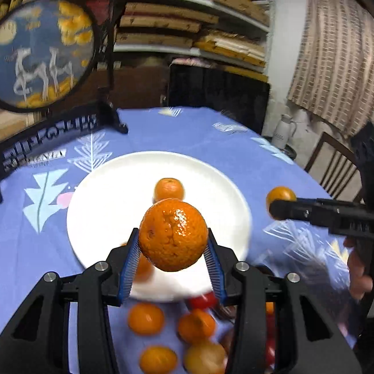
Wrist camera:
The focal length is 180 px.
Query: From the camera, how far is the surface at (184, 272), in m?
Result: 0.197 m.
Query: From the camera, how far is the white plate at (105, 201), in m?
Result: 0.250 m.
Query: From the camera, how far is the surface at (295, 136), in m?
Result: 1.336 m.
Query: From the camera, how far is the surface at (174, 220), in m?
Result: 0.093 m.
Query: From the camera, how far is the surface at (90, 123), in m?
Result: 0.426 m.
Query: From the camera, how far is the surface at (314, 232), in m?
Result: 0.275 m.
